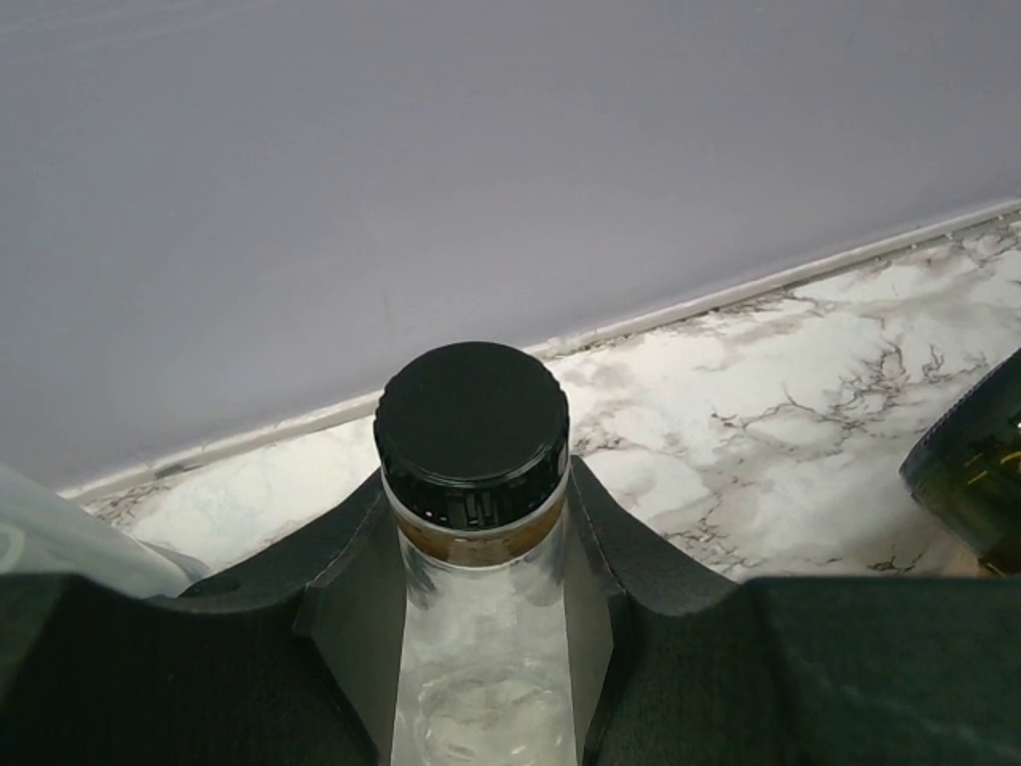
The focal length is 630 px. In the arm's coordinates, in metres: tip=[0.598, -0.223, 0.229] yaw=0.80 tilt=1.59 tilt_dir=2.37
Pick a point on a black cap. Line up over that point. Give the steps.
Black cap: pixel (469, 430)
Where the gripper would land: (511, 701)
Gap right in the image ≈ 0.000 m
Gap up in the image ≈ -0.025 m, after correcting for the viewing angle (in raw pixels, the point is above the landing spot)
Image right, in the arm's axes = (cos(yaw), sin(yaw)) = (cos(0.80), sin(0.80)) = (0.697, 0.717)
Image up, in the arm's axes = (-sin(yaw), cos(yaw)) = (-0.717, 0.697)
Move = gap right × image right + gap up × image up = 0.000 × (0.697, 0.717) + (-0.025) × (-0.717, 0.697) = (0.018, -0.017) m
Target = tip + move = (0.598, -0.223) + (0.018, -0.017) = (0.616, -0.240) m
Distance to move = √(0.018² + (-0.017)²) = 0.025 m
Already lined up (within 0.02 m)? 0.025 ≥ 0.02, so no
